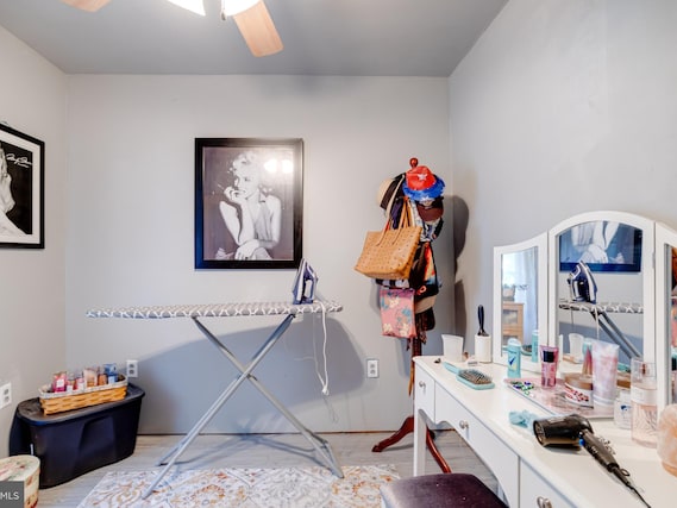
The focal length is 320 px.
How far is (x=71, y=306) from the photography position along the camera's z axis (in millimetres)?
2018

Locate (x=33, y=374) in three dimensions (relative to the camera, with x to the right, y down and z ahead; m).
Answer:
(-1.82, 0.71, 1.79)

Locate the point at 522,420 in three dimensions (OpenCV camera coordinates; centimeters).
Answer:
(48, 43, 85)

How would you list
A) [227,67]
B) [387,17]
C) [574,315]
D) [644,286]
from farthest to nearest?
[227,67] > [387,17] > [574,315] > [644,286]

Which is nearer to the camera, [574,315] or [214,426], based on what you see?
[574,315]

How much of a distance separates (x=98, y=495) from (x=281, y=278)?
1430 millimetres

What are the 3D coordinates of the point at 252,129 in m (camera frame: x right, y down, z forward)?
(-0.59, -0.85, 2.11)

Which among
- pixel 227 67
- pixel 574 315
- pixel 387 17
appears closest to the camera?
pixel 574 315

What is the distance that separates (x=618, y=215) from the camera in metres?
0.94

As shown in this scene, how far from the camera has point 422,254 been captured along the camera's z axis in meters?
1.74

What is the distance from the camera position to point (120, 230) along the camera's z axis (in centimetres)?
204

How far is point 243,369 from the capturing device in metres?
1.68

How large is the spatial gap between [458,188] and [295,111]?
3.96 feet

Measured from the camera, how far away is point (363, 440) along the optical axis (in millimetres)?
2033

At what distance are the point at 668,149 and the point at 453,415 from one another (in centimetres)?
99

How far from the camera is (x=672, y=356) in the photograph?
2.64 ft

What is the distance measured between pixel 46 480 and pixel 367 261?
1.99m

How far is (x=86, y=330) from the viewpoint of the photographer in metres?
2.03

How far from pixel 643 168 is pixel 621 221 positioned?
199mm

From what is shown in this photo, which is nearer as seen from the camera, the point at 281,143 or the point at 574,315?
the point at 574,315

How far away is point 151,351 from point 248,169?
4.50ft

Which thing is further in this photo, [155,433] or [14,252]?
[155,433]

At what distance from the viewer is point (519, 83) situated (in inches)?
60.0
